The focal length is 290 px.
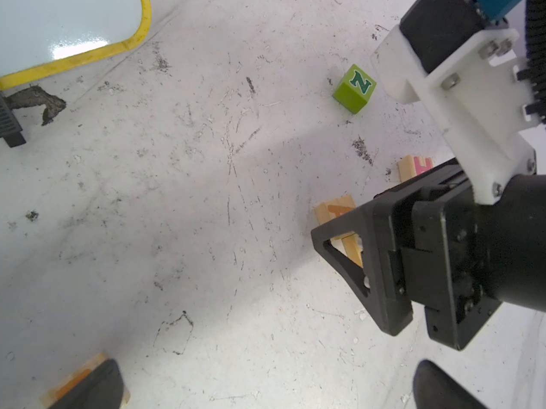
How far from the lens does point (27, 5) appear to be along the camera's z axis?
0.16 meters

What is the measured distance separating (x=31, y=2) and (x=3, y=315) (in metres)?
0.16

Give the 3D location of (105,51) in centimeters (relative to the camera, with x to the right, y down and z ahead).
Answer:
(-10.7, -9.1, 18.7)

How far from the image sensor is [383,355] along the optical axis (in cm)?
22.6

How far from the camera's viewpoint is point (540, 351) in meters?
0.28

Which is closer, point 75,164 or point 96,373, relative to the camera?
point 96,373

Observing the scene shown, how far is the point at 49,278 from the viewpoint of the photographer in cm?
16.9

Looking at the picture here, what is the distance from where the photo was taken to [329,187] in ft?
0.84

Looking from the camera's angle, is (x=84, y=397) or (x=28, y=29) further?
(x=28, y=29)

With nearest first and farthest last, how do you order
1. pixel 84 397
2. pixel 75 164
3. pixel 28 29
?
pixel 84 397 → pixel 28 29 → pixel 75 164

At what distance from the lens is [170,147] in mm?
217

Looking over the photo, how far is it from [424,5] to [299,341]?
19.7cm

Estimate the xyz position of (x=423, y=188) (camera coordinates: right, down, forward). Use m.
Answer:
(0.072, -0.007, 0.140)

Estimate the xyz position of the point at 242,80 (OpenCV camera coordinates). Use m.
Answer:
(-0.027, -0.100, 0.256)

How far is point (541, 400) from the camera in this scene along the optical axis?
0.27 meters

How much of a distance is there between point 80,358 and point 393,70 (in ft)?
0.73

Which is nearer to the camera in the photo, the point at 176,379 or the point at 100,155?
the point at 176,379

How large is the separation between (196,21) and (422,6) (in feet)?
0.64

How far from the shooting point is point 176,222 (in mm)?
202

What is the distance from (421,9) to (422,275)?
11.2 cm

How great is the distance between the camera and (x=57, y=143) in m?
0.19

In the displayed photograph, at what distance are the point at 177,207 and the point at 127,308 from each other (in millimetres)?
69

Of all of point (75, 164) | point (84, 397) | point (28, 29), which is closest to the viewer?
point (84, 397)
